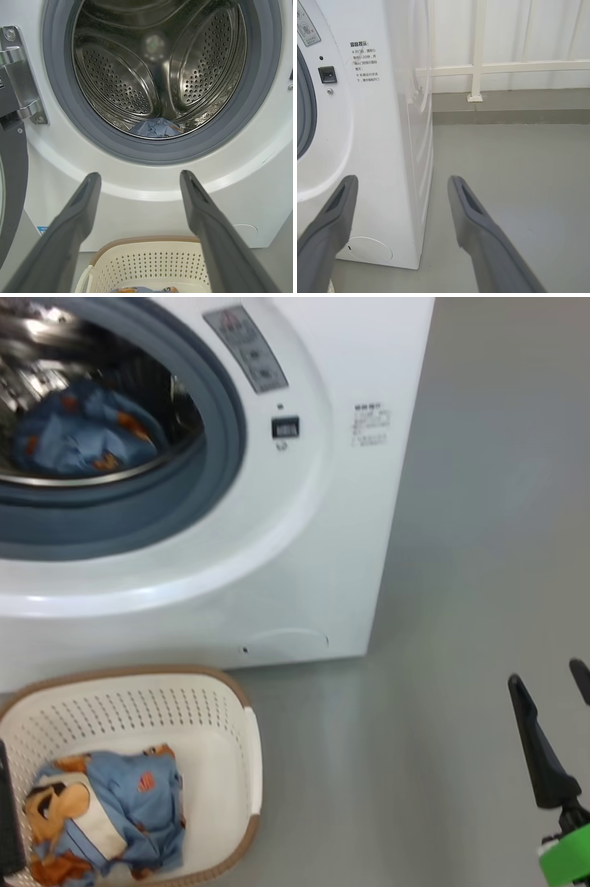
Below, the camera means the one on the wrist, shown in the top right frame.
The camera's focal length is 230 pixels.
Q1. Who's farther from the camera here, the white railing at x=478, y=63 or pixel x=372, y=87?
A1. white railing at x=478, y=63

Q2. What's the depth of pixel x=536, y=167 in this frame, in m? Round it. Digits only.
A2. 0.81

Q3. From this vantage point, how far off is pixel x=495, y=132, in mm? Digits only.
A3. 998

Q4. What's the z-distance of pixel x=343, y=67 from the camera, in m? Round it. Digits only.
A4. 0.25

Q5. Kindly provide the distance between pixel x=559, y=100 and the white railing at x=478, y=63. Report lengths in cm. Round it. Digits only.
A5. 39

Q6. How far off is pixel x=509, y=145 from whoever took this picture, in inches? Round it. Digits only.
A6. 36

